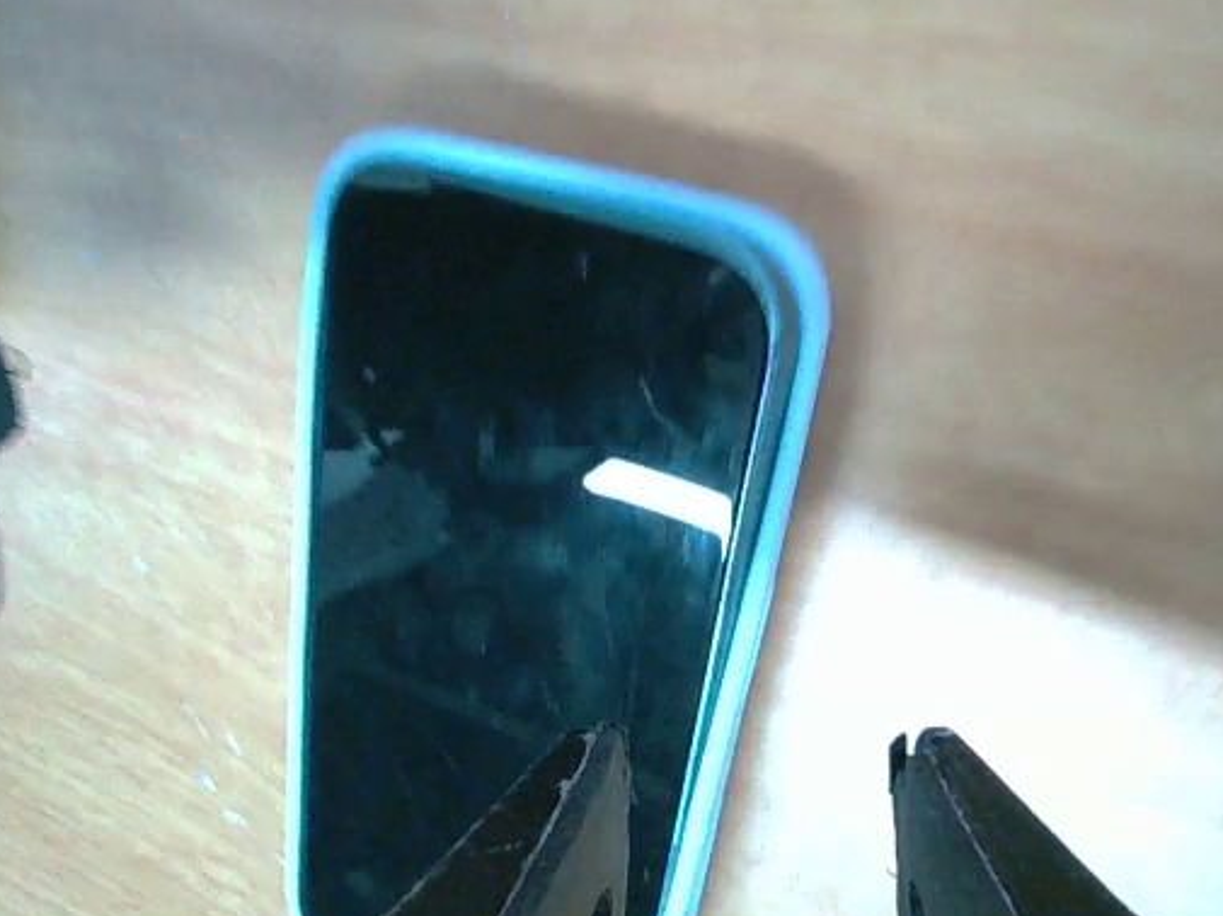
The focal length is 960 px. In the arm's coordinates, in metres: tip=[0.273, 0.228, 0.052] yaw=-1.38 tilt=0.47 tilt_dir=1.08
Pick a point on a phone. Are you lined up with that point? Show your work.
Phone: at (563, 359)
Going straight down, the gripper lands at: (873, 634)
Error right in the image ≈ -0.037 m
Error up in the image ≈ 0.039 m
Image right, in the arm's axes = (cos(yaw), sin(yaw)) = (cos(-1.38), sin(-1.38)) = (0.190, -0.982)
Image up, in the arm's axes = (-sin(yaw), cos(yaw)) = (0.982, 0.190)
Move = error right · image right + error up · image up = -0.037 · (0.190, -0.982) + 0.039 · (0.982, 0.190) = (0.031, 0.044) m
New position = tip + move = (0.273, 0.228) + (0.031, 0.044) = (0.304, 0.272) m
Length of the move = √(0.031² + 0.044²) = 0.054 m
Lined up (within 0.02 m)? 0.054 ≥ 0.02, so no
